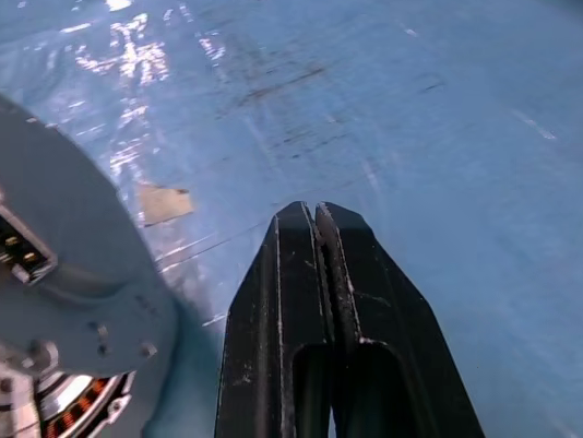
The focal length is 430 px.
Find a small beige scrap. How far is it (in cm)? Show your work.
Location: (164, 203)
Edges: (141, 205), (189, 194)
Apparent span = √((189 - 141)² + (205 - 194)²) = 49 px
Actual span ≈ 2.4 cm
Distance from the camera = focal length · actual span / apparent span = 430 · 2.4 / 49 = 21.1 cm
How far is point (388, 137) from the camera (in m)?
0.21
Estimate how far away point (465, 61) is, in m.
0.23
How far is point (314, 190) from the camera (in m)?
0.20
